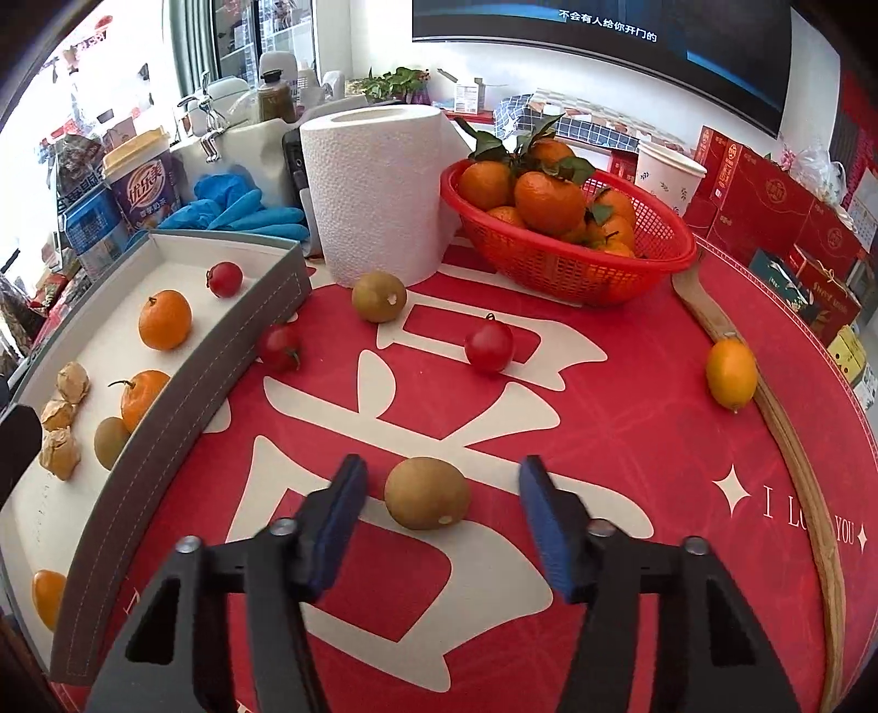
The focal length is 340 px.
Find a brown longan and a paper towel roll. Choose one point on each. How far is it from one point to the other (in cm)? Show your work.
Brown longan: pixel (427, 492), depth: about 9.9 cm
Paper towel roll: pixel (379, 192), depth: about 14.5 cm
Gap across the image: about 12.7 cm
Depth gap = 14.5 - 9.9 = 4.6 cm
Total distance = sqrt(gap across the image^2 + depth gap^2) = sqrt(12.7^2 + 4.6^2) = 13.5 cm
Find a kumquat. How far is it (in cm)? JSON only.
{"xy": [731, 373], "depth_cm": 12.7}
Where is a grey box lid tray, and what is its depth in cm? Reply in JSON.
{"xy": [208, 384], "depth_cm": 12.8}
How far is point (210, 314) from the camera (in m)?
0.18
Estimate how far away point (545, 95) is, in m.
1.07
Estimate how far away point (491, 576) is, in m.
0.10
